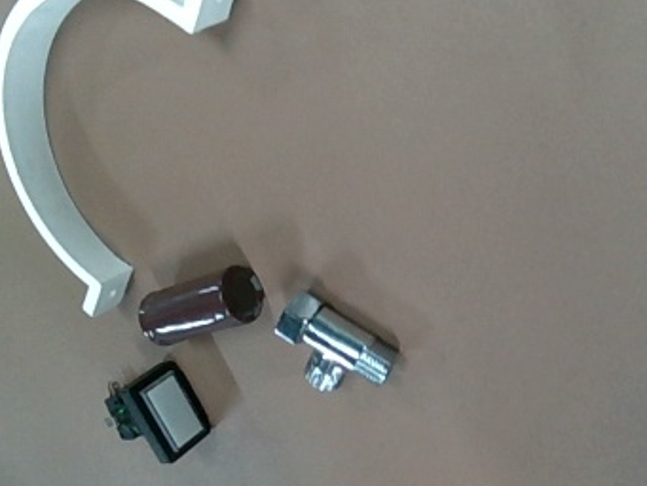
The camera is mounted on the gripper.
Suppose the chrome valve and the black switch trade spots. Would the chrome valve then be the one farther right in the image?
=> No.
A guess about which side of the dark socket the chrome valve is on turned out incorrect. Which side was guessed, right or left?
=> Left.
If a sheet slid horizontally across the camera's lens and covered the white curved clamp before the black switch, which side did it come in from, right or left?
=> Left.
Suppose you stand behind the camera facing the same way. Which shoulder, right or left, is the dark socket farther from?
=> Right.
